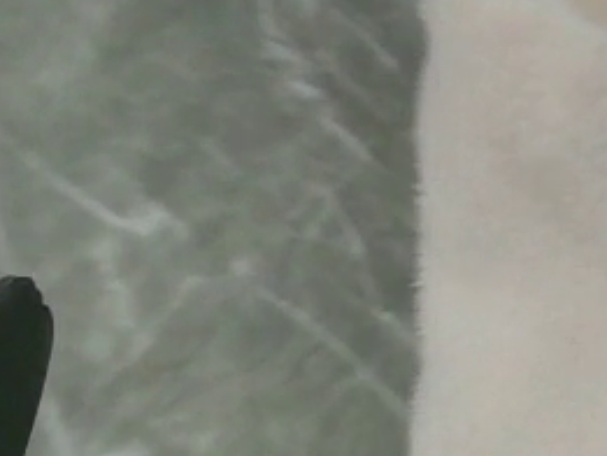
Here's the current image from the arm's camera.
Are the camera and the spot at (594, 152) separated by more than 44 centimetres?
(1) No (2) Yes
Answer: (1) No
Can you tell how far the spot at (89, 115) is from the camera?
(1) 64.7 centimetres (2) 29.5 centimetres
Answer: (2) 29.5 centimetres
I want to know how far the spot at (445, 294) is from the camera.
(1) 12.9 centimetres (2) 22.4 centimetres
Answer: (2) 22.4 centimetres
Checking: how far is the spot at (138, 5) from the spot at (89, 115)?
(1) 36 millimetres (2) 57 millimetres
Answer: (1) 36 millimetres
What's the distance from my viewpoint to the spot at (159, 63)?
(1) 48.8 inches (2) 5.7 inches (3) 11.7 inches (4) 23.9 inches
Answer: (3) 11.7 inches
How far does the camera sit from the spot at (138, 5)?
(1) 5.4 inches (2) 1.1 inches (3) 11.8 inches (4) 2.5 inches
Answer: (3) 11.8 inches
